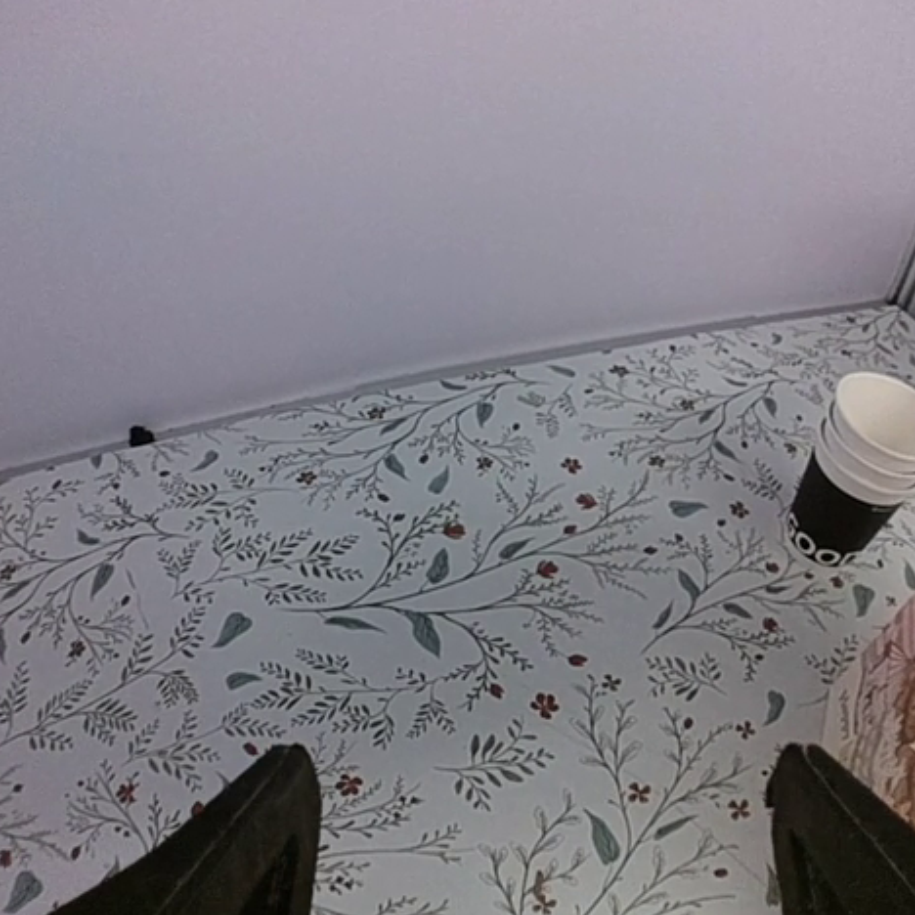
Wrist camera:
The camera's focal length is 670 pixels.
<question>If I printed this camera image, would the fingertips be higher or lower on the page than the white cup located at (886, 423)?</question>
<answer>lower</answer>
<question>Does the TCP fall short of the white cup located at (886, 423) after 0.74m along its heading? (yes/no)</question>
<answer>no</answer>
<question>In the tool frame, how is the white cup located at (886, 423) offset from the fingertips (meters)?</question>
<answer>0.245m right, 0.084m down, 0.341m forward</answer>
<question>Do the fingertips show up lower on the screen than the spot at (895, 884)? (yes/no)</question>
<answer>no</answer>
